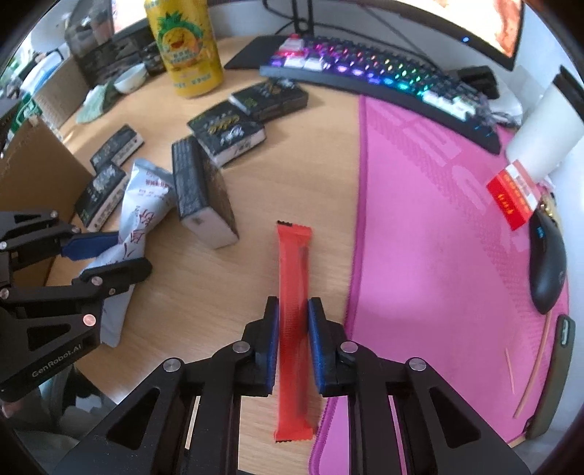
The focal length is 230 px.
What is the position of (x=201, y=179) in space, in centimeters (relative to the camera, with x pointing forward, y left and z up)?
(11.2, 4.4, 4.3)

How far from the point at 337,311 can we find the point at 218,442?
0.105m

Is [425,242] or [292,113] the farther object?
[292,113]

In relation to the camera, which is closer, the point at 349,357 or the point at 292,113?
the point at 349,357

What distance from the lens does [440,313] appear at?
0.412 ft

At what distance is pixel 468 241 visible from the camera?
141 mm

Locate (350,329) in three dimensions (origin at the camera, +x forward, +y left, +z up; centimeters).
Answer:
(12.7, -4.1, -4.3)

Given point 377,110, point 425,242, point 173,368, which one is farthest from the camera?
point 377,110

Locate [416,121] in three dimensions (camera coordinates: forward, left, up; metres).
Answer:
(0.184, -0.152, 0.155)

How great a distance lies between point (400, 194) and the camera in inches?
6.18

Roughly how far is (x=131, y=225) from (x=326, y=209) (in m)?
0.138

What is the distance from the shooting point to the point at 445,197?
15.5 cm

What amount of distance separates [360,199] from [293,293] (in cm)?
9.0

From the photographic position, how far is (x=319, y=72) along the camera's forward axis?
190mm

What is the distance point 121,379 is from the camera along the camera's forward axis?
11.6cm

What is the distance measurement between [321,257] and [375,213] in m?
0.055

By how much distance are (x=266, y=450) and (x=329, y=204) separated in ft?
0.566

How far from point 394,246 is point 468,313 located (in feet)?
0.276

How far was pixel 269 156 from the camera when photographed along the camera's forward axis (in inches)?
6.81

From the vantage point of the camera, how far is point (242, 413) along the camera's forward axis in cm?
11.1

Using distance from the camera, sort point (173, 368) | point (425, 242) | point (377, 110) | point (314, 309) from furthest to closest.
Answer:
point (377, 110) > point (425, 242) > point (314, 309) > point (173, 368)

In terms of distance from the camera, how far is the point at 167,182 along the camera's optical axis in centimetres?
13.2

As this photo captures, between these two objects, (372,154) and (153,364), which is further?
(372,154)
